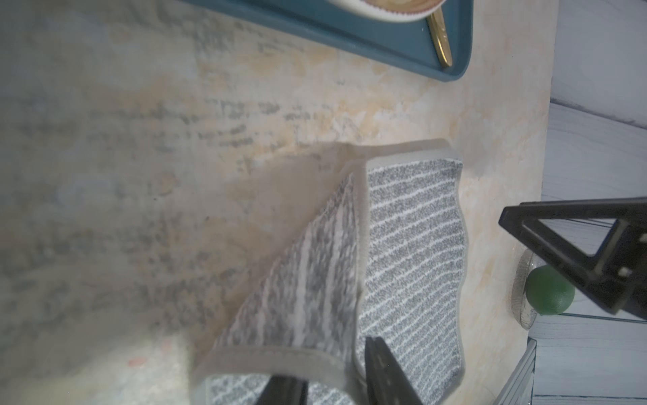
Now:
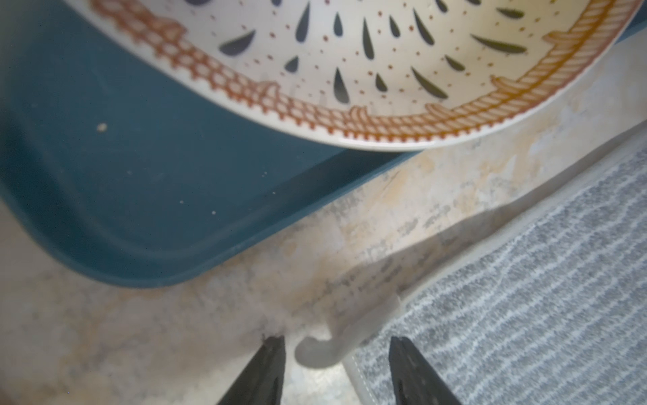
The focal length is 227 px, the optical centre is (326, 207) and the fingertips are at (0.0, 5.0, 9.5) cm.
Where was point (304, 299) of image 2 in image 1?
[120, 105]
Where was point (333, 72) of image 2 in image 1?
out of view
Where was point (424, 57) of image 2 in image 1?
out of view
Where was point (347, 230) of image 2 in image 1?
[205, 67]
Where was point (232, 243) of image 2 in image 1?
out of view
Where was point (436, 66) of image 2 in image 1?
out of view
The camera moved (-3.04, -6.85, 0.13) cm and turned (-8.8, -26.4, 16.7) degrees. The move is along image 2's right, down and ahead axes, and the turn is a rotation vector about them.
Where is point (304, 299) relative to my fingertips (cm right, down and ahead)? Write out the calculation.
Same point in image 1: (120, 105)
Lens distortion: small
With the camera's turn undone = (120, 105) rotated by (8.8, 26.4, -16.7) degrees = (236, 132)
Parallax in y = 132 - 299 = -167 px
Pixels from centre = 132 - 207 = -75 px
Depth = (focal length * move down - pixels from centre * move ahead) / parallax = (227 * (-6.85) - (-75) * 0.13) / (-167) = (-1554.95 - (-9.75)) / (-167) = -1545.2 / (-167) = 9.3 cm
Right of the camera: about -0.9 cm
Down from the camera: about 3.5 cm
From the fingertips = (right, down, depth) - fingertips = (-0.9, 3.5, 9.3) - (0.0, 5.0, 9.5) = (-0.9, -1.5, -0.2) cm
Between the fingers? maybe
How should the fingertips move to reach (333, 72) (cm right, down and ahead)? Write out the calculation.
Same point in image 1: out of view, so can't triangulate
Estimated depth: about 7.8 cm
Right of the camera: about 0.2 cm
Down from the camera: about -4.4 cm
From the fingertips = (right, down, depth) - fingertips = (0.2, -4.4, 7.8) - (0.0, 5.0, 9.5) = (0.2, -9.4, -1.7) cm
Between the fingers? no
